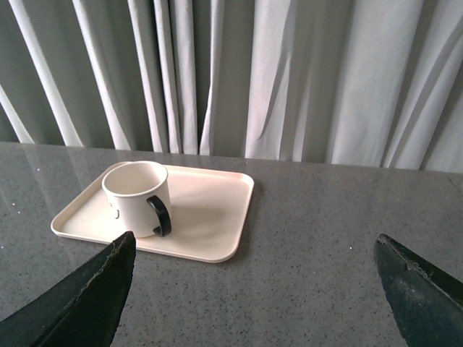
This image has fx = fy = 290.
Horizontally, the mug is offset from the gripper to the left.
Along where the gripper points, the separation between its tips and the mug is 25cm.
